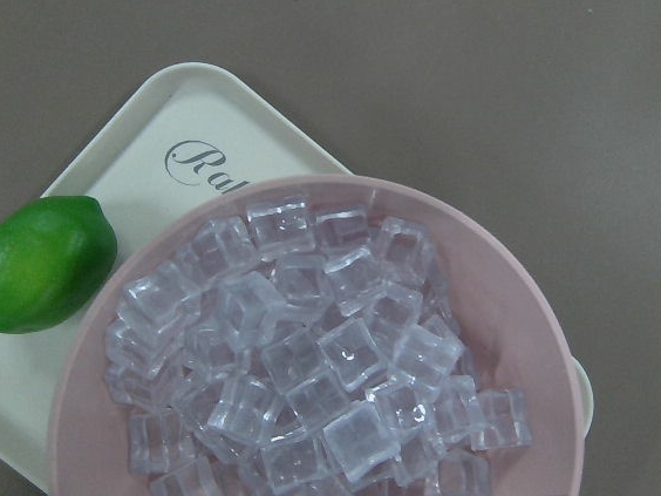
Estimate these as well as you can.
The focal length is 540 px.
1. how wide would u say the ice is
About 2.0 cm.
